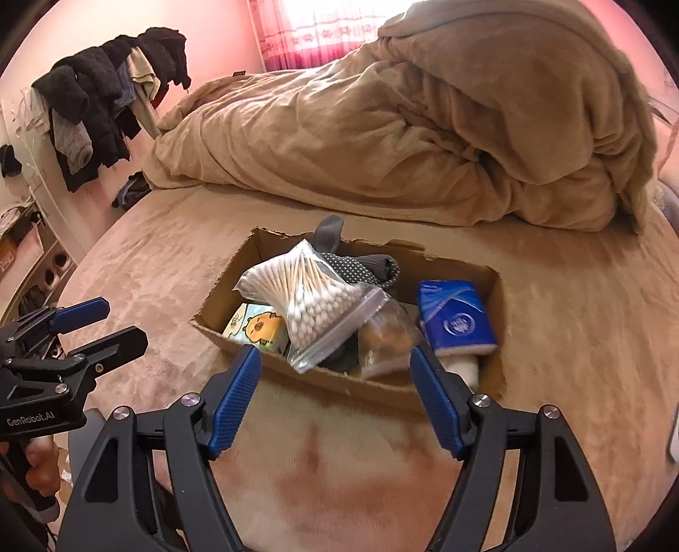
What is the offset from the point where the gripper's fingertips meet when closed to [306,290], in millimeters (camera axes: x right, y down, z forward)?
(-21, -28, 53)

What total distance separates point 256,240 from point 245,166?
0.805ft

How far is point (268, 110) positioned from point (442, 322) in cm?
45.0

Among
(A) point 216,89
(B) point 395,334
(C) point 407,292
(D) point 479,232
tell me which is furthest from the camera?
(A) point 216,89

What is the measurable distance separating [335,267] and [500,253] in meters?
0.237

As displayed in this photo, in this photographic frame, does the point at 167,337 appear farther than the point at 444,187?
No

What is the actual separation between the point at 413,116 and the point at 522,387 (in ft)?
1.200

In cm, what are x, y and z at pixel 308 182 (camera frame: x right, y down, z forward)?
(-4.2, -15.2, 39.4)

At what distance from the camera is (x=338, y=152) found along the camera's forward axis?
336 mm

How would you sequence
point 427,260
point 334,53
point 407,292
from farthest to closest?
point 334,53
point 407,292
point 427,260

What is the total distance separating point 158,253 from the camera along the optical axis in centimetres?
40.2

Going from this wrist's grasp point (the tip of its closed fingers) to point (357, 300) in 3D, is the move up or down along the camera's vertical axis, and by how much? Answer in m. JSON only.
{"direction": "up", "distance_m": 0.021}

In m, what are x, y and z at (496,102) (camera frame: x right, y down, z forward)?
(0.172, -0.188, 0.193)

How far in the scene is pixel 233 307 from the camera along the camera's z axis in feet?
0.836

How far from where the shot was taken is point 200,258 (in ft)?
1.215

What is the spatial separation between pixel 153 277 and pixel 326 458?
375 mm

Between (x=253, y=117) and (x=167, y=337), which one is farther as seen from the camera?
(x=253, y=117)

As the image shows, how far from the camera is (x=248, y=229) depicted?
0.400 m

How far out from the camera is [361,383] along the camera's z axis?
154mm

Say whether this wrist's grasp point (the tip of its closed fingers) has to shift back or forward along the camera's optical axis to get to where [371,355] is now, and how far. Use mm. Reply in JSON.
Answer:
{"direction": "forward", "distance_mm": 43}

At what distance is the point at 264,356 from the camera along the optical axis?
183mm

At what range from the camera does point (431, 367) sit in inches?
3.84

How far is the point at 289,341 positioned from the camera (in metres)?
0.227

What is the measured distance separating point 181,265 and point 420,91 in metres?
0.449

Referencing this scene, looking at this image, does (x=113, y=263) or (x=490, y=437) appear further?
(x=113, y=263)

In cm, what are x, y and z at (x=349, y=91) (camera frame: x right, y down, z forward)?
(2.0, -26.0, 29.5)

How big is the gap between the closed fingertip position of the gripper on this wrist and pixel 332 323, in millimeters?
48
